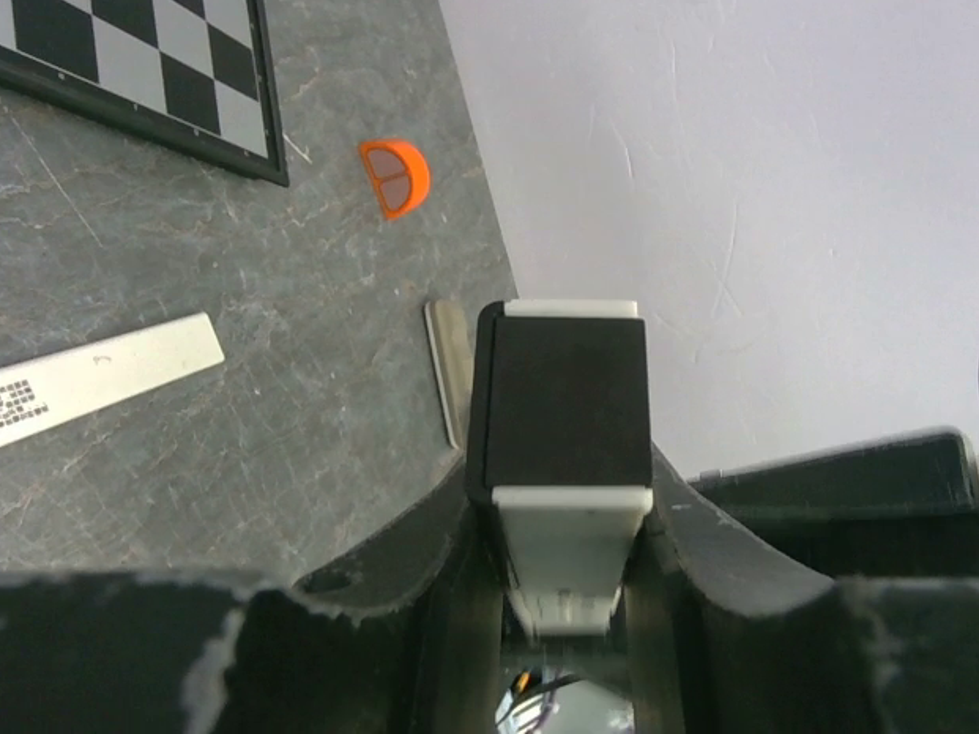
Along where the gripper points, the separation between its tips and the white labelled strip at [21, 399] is 7.8 cm.
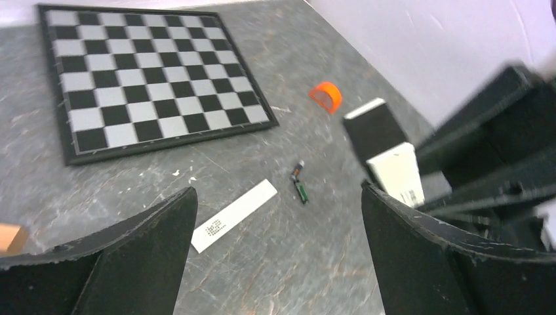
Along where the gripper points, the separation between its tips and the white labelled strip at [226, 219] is 10.6 cm.
